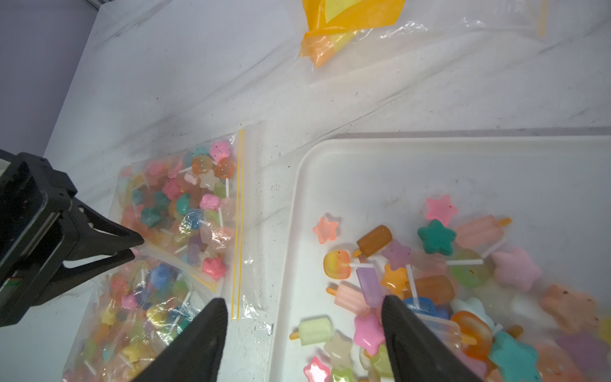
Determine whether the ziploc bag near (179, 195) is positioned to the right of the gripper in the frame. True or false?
False
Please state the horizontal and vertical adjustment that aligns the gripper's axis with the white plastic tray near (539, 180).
16.5 cm to the right, 2.5 cm up
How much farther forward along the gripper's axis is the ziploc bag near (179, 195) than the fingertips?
15.0 cm
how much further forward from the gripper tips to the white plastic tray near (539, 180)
7.3 cm
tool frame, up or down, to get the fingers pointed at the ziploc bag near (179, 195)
Down
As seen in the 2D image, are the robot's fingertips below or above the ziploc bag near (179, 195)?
Below
